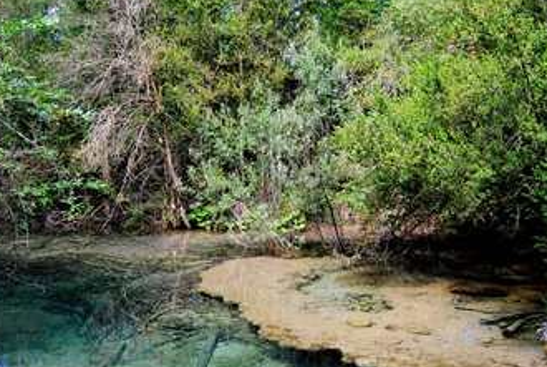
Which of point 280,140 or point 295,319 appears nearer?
point 295,319

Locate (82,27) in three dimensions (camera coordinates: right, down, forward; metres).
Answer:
(-3.28, -2.67, 11.94)

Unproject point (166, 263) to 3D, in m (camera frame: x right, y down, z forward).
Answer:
(-1.46, 1.09, 9.57)

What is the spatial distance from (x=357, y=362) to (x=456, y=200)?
2.62 m

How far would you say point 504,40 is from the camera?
686 cm

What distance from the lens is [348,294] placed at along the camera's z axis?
7.43 metres

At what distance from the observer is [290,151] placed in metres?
9.79

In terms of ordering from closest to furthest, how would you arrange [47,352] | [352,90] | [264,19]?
[47,352] < [352,90] < [264,19]

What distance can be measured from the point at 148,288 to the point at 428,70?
4.06m

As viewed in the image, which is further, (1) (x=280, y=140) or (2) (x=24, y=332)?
(1) (x=280, y=140)

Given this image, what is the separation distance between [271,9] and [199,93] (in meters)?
1.90

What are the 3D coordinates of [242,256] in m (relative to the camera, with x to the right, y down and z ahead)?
(-0.43, 1.01, 9.75)

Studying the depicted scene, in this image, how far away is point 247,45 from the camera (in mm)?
11601

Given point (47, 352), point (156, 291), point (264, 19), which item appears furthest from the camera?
point (264, 19)

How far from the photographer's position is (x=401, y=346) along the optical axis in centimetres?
575

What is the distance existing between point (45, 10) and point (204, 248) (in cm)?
621

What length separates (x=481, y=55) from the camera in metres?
7.32

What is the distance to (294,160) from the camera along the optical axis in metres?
9.97

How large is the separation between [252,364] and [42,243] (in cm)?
619

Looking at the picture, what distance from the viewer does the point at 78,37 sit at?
11.7 m

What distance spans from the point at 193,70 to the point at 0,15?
3609 millimetres

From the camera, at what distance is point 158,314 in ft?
23.9
